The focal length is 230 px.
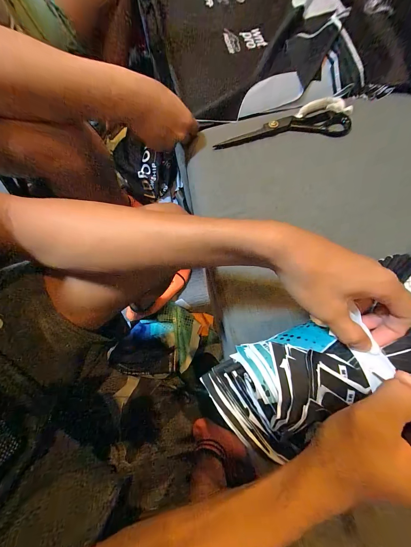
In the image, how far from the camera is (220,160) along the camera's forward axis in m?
0.411

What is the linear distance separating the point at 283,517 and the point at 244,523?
0.093 ft

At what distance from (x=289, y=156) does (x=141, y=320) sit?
0.548m

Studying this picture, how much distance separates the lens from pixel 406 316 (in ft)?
0.596

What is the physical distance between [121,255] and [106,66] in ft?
0.871

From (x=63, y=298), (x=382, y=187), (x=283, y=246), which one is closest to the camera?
(x=283, y=246)

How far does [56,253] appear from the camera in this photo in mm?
203

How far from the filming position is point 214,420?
573 millimetres

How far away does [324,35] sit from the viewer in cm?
45.2

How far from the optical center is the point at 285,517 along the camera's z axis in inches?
6.14

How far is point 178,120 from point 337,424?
1.373 feet

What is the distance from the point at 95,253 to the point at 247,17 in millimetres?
797

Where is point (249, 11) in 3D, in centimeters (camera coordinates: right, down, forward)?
(11.4, -67.8, 58.8)

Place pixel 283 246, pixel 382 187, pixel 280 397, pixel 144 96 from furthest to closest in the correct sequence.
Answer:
pixel 382 187
pixel 144 96
pixel 280 397
pixel 283 246

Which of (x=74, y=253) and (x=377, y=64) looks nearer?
(x=74, y=253)

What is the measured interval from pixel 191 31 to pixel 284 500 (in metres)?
0.986

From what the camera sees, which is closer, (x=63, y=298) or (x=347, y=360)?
(x=347, y=360)

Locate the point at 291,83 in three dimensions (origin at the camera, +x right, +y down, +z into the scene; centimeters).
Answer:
(16.4, -36.2, 43.2)

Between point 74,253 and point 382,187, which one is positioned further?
point 382,187

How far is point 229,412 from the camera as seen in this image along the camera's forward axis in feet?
0.839

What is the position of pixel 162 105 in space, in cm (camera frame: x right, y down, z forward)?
(-6.4, -24.9, 33.7)

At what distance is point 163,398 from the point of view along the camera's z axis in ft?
2.016

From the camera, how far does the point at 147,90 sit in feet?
1.036
